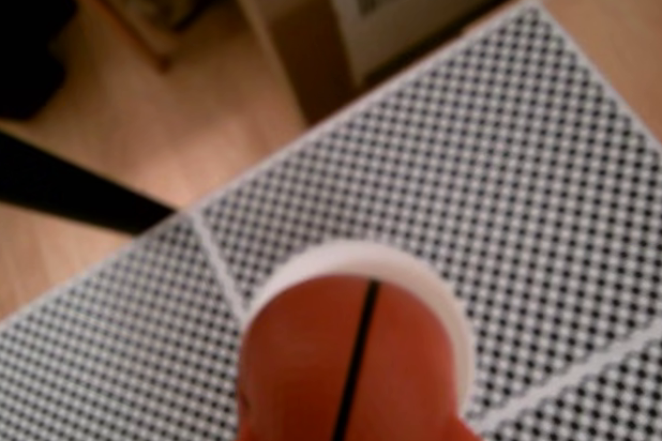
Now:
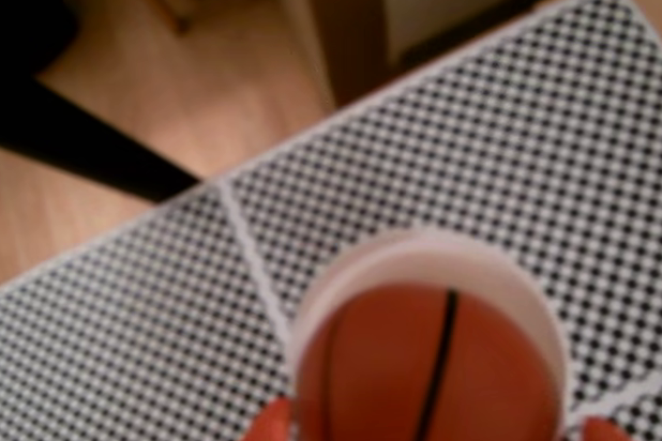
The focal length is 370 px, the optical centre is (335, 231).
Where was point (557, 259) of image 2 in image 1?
[498, 258]
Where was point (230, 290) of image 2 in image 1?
[206, 311]
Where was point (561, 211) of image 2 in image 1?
[498, 214]
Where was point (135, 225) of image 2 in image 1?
[117, 258]
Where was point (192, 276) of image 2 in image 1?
[170, 301]
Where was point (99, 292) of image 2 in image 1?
[86, 323]
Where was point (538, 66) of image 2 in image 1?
[469, 85]
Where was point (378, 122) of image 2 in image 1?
[331, 146]
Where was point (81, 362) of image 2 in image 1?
[74, 388]
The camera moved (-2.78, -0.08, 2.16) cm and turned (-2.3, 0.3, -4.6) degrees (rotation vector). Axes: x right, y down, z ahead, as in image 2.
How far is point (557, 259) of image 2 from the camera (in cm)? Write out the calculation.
Match in image 1: (498, 258)
Lens distortion: small
Without the rotation = (498, 258) rotated by (2.3, -0.3, 4.6) degrees = (493, 256)
Shift in x = 493 - 557 = -64 px
Pixels from centre = 493 - 335 = 158 px
Depth = (focal length * move right - pixels from centre * move ahead) / shift = (370 * (-2.78) - 158 * 2.16) / (-64) = (-1028.6 - 341.28) / (-64) = -1369.88 / (-64) = 21.4 cm
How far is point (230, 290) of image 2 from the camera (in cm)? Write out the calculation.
Match in image 1: (206, 311)
Lens distortion: small
Without the rotation = (206, 311) rotated by (2.3, -0.3, 4.6) degrees = (199, 285)
Shift in x = 199 - 230 = -31 px
Pixels from centre = 199 - 335 = -136 px
Depth = (focal length * move right - pixels from centre * move ahead) / shift = (370 * (-2.78) - (-136) * 2.16) / (-31) = (-1028.6 - (-293.76)) / (-31) = -734.84 / (-31) = 23.7 cm
